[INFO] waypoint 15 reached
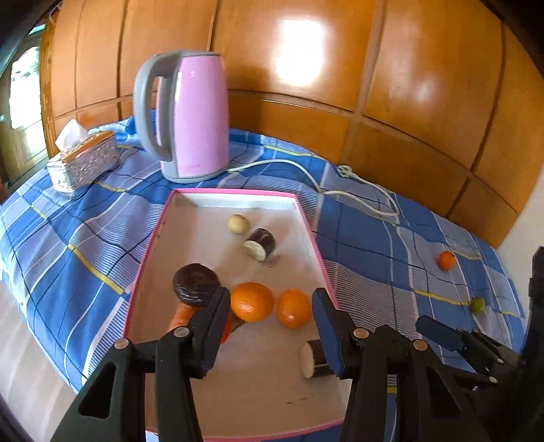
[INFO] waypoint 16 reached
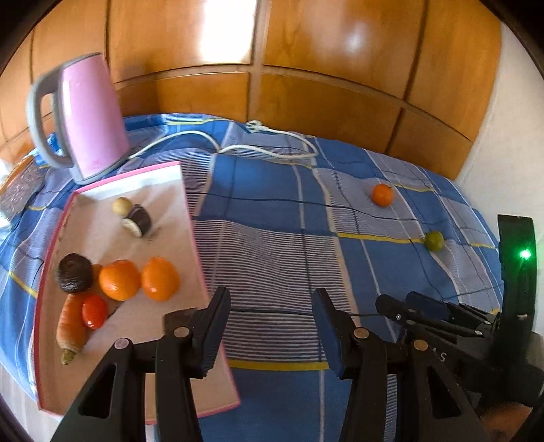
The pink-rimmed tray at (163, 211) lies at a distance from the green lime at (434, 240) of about 38.4 centimetres.
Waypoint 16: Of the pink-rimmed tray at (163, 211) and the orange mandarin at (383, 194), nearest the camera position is the pink-rimmed tray.
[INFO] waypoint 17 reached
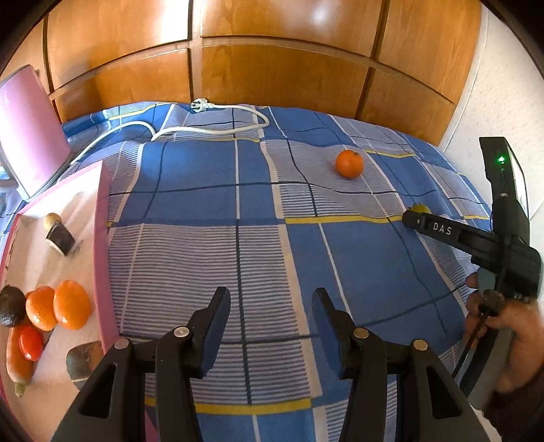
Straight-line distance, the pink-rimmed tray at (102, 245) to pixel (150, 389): 12.5 centimetres.
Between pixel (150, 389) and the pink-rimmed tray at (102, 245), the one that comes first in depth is pixel (150, 389).
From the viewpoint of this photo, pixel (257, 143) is 27.2 centimetres away.
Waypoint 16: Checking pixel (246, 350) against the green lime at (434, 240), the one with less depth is pixel (246, 350).
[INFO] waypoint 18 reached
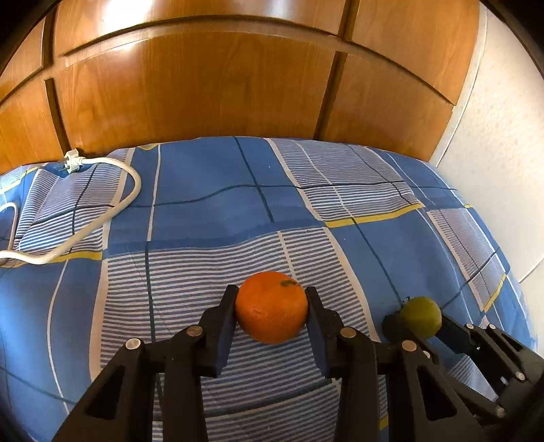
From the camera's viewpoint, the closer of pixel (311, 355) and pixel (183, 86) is pixel (311, 355).
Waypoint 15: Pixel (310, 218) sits 33.4 centimetres from the camera.
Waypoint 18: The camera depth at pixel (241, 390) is 8.7 centimetres.
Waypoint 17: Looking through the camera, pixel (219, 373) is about 11.1 centimetres away.
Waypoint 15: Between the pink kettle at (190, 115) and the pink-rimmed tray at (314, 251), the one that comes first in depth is the pink-rimmed tray.
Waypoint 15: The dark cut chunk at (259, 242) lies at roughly 23.2 centimetres from the camera.
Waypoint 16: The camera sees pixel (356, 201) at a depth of 30.5 centimetres.
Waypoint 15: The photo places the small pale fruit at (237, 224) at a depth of 26.4 centimetres.
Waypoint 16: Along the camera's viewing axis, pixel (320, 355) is 15.1 centimetres out.
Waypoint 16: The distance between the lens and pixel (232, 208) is 26.1 centimetres.
